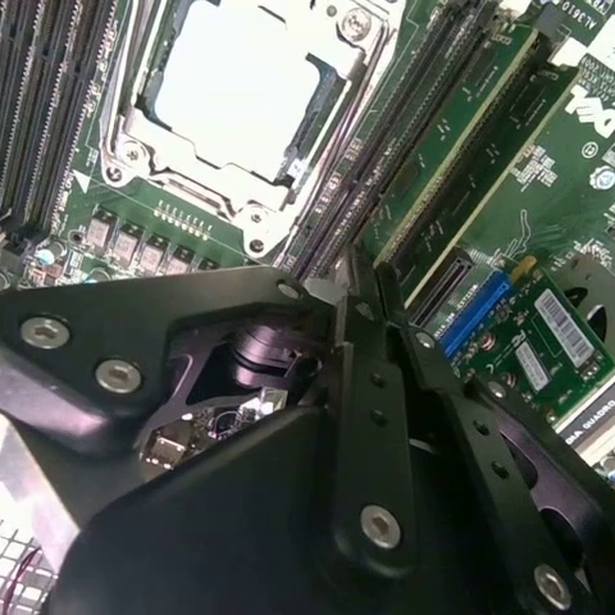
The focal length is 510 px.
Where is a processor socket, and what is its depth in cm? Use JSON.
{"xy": [245, 101], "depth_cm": 15.9}
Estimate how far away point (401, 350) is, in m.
0.126
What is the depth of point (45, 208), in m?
0.182
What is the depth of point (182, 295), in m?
0.095
